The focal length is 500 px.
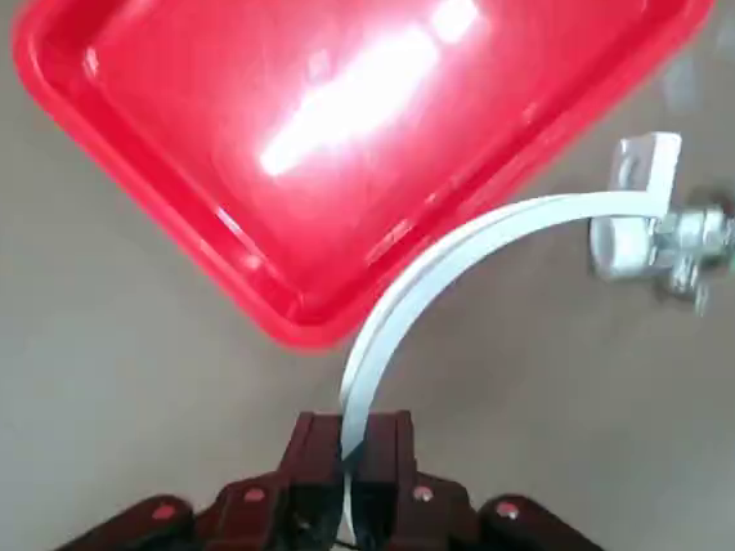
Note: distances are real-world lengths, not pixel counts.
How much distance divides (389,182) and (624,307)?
0.178m

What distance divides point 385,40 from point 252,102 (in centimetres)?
9.0

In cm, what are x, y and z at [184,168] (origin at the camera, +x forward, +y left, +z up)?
(32.6, 11.8, 6.9)

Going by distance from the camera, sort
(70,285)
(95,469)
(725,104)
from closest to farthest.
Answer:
(725,104), (70,285), (95,469)

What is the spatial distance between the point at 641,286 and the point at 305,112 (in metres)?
0.246

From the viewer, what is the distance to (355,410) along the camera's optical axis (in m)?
0.134

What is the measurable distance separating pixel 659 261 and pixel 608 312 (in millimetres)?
54

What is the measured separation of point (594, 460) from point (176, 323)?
313mm

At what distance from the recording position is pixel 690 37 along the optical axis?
264 millimetres

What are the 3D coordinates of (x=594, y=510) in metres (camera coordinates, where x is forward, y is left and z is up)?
(0.361, -0.169, -0.176)

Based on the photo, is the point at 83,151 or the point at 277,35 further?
the point at 83,151

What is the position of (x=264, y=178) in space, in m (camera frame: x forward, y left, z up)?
(0.324, 0.066, 0.063)

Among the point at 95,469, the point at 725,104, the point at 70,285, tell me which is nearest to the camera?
the point at 725,104

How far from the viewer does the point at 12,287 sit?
351mm

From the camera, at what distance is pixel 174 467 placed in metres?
0.374

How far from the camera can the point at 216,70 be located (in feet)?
1.023

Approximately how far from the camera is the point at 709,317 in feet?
1.062

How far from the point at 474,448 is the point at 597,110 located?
0.239m

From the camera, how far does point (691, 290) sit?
0.300 metres

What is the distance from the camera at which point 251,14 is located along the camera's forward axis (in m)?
0.303

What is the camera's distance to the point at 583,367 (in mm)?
337

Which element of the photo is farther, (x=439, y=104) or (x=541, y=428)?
(x=541, y=428)

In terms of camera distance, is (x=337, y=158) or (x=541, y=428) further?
(x=541, y=428)
